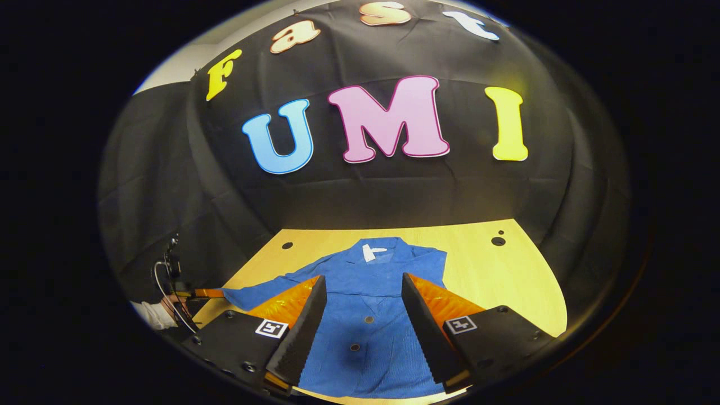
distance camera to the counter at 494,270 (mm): 392
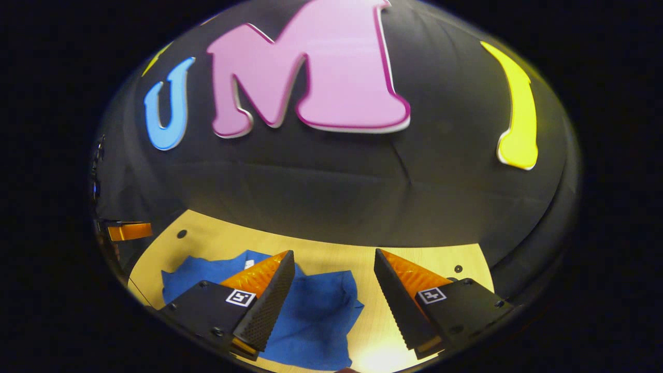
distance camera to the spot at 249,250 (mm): 385
